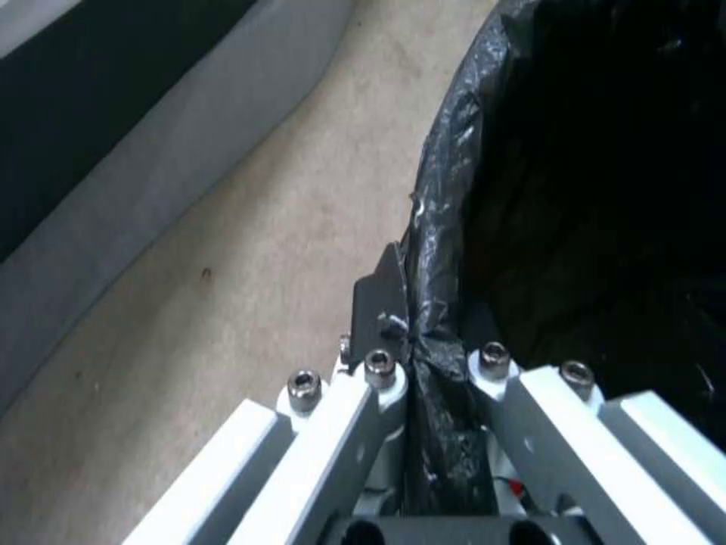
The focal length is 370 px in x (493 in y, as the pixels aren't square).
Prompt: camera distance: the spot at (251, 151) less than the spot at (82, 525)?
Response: No.

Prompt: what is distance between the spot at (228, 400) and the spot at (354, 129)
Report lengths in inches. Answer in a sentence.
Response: Measured point to point, the spot at (228, 400) and the spot at (354, 129) are 18.0 in apart.

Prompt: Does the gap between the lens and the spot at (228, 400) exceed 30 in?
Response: No.

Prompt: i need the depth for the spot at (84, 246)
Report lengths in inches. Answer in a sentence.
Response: The distance from the camera to the spot at (84, 246) is 21.8 in.

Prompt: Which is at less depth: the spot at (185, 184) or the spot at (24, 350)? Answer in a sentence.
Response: From the camera's viewpoint, the closer of the spot at (185, 184) and the spot at (24, 350) is the spot at (24, 350).

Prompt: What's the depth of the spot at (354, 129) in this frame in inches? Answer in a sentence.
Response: The spot at (354, 129) has a depth from the camera of 28.9 in.

